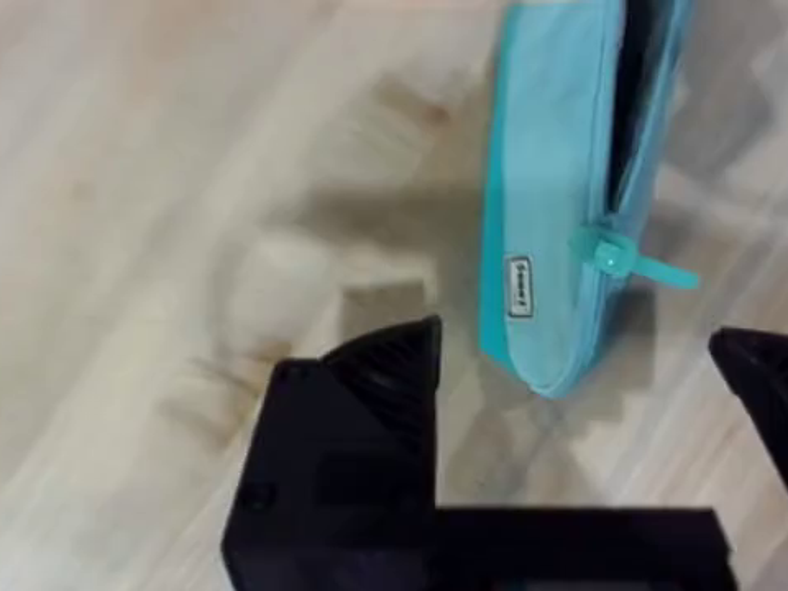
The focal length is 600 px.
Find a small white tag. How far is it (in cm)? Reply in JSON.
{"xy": [519, 263], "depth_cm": 29.0}
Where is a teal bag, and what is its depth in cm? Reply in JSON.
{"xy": [588, 51], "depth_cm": 25.3}
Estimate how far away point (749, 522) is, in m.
0.371
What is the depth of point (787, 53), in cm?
34.8
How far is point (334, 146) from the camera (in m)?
0.328
